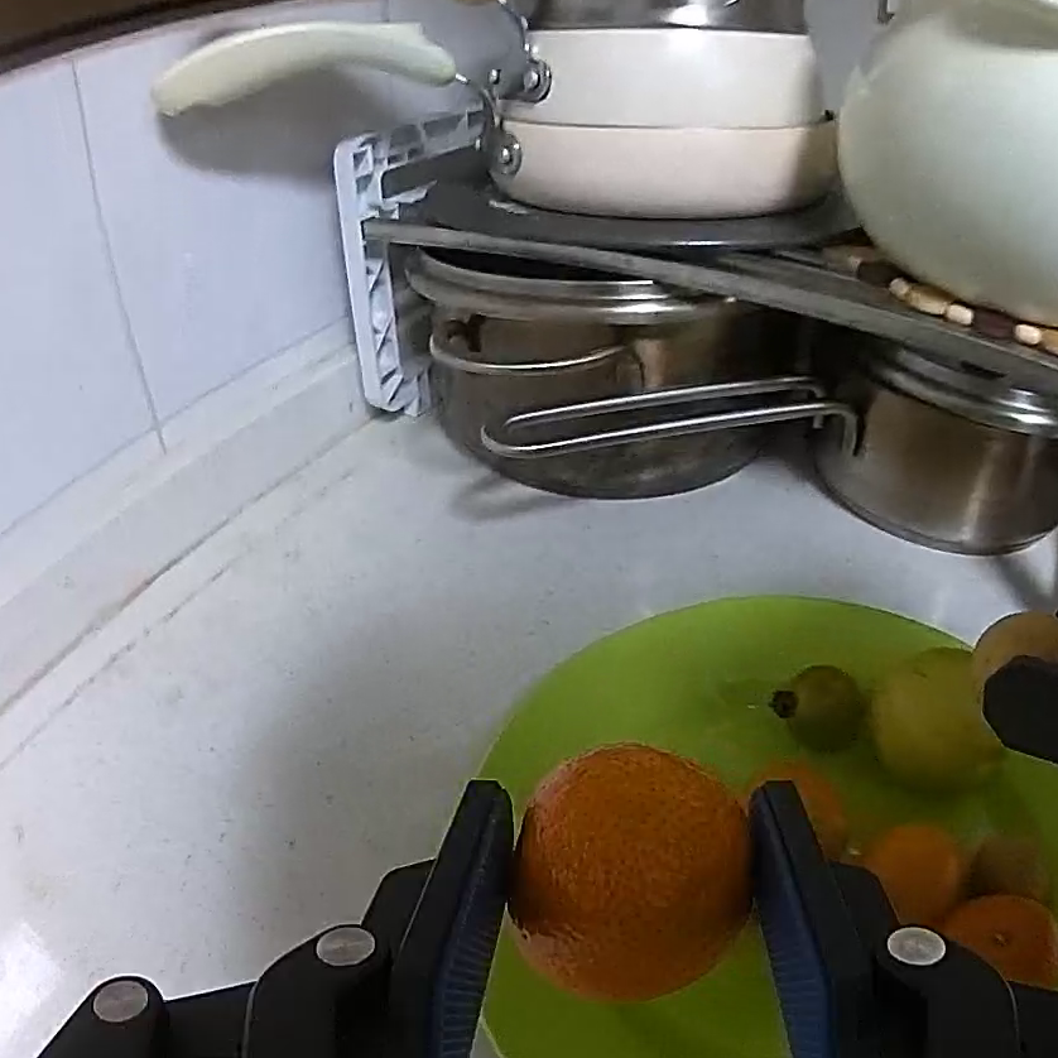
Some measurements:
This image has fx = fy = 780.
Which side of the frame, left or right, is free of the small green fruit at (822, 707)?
Left.
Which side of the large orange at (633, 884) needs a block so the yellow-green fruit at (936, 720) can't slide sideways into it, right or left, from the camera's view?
Right.
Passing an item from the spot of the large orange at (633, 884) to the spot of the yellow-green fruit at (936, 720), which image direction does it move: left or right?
Right.
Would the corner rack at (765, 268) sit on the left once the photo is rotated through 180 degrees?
Yes.
